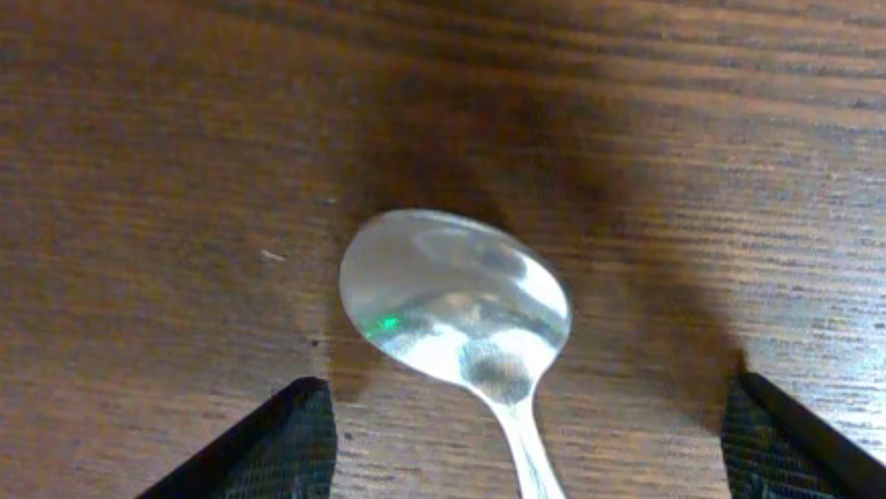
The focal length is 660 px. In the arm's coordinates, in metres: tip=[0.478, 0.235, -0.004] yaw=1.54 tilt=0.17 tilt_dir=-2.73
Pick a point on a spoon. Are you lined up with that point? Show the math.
Spoon: at (453, 296)
Where the gripper would land: (528, 401)
Offset right in the picture: about -0.011 m
Offset up in the picture: about 0.018 m
Picture right, in the arm's axes = (cos(yaw), sin(yaw)) = (cos(1.54), sin(1.54)) = (0.031, 1.000)
Picture up, in the arm's axes = (-sin(yaw), cos(yaw)) = (-1.000, 0.031)
Move = offset right * picture right + offset up * picture up = -0.011 * (0.031, 1.000) + 0.018 * (-1.000, 0.031) = (-0.018, -0.010) m
Target = tip + move = (0.478, 0.235) + (-0.018, -0.010) = (0.460, 0.225) m
Length of the move = sqrt((-0.018)^2 + (-0.010)^2) = 0.021 m
Lined up (within 0.02 m)? 0.021 >= 0.02, so no
